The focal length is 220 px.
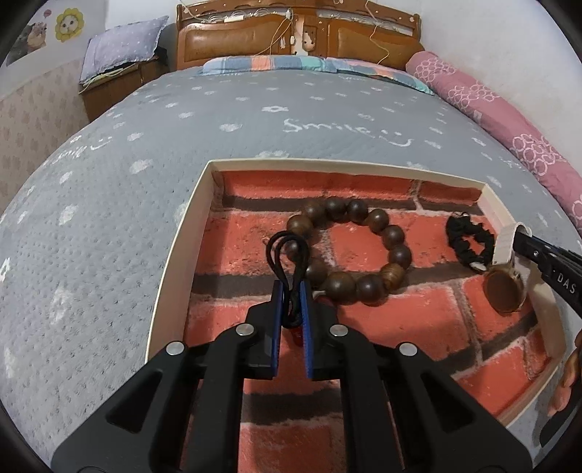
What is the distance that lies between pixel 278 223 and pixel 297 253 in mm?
41

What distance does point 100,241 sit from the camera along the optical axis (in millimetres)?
161

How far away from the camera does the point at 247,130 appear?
32.9 centimetres

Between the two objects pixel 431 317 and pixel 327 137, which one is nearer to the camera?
pixel 431 317

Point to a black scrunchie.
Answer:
[469, 239]

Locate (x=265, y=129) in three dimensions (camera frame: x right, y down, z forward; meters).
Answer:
(-0.041, -0.163, 0.331)

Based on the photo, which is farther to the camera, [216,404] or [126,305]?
[126,305]

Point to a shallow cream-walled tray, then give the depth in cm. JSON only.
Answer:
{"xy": [181, 233], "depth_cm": 13.1}

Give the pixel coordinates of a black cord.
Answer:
[287,254]

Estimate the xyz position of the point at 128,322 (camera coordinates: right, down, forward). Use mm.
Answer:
(-114, 63, 117)

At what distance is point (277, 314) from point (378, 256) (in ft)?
0.357

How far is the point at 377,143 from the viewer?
31.8cm

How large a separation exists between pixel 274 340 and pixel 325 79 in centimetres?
94.6

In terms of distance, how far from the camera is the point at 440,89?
0.863 metres

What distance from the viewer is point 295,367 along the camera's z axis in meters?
0.110

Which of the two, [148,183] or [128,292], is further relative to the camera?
[148,183]

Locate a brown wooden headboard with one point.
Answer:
(298,32)

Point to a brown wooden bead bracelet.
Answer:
(363, 247)

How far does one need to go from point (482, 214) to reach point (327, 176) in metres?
0.217

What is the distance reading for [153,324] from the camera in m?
0.088

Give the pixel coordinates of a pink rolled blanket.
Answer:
(490, 108)

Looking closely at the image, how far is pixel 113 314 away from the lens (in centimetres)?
11.8

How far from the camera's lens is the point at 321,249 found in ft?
0.546
